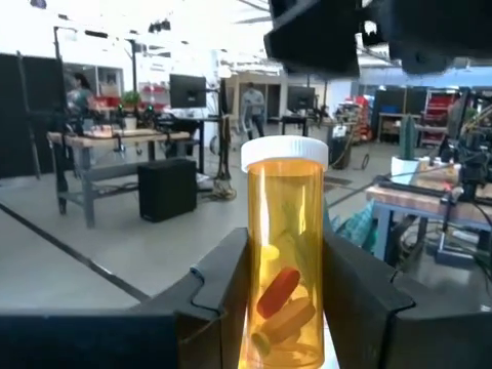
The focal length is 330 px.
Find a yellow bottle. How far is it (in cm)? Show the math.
Pixel: (283, 159)
Edges: (250, 251), (321, 252)
Span in pixels = sqrt((321 - 250)^2 + (252 - 251)^2) = 71 px
Real span: about 2.0 cm
Distance = focal length * real span / span in pixels = 330 * 2.0 / 71 = 9.3 cm
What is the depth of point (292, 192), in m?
0.09
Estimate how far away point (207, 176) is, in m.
4.74
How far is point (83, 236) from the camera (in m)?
3.00
